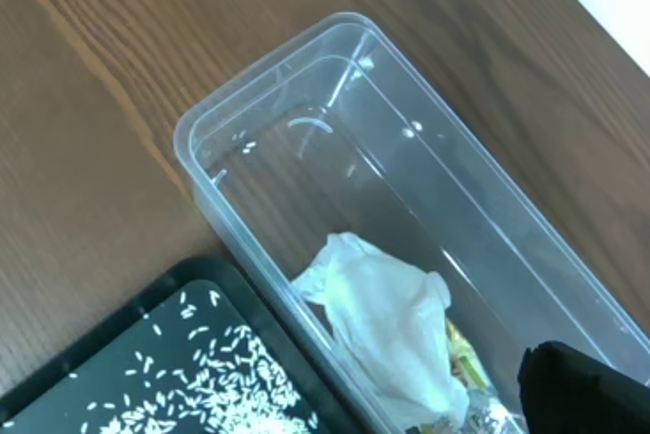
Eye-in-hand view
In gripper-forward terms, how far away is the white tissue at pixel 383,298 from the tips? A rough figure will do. 0.22 m
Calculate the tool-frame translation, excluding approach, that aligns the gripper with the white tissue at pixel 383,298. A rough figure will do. 0.08 m to the right; 0.16 m down
